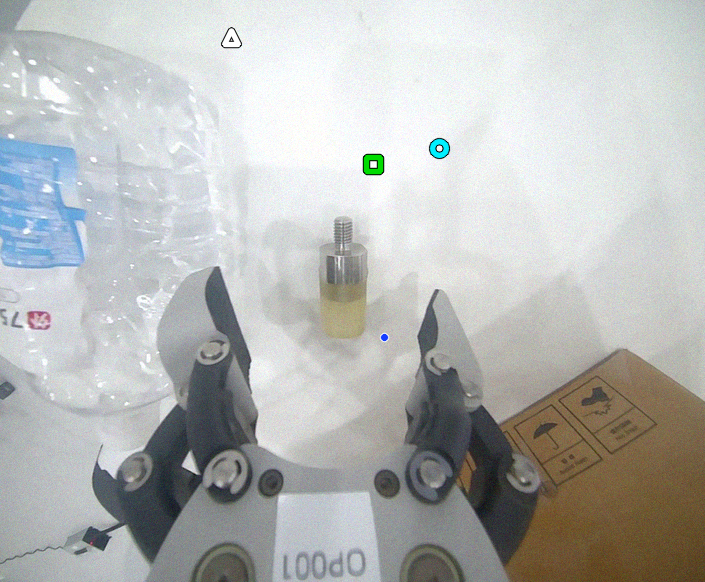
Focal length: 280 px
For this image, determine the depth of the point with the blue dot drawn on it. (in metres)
0.18
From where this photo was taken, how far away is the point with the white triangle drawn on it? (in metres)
0.11
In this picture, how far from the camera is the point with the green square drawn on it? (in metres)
0.14
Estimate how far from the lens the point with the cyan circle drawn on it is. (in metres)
0.14
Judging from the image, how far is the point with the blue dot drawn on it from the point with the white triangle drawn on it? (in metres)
0.17
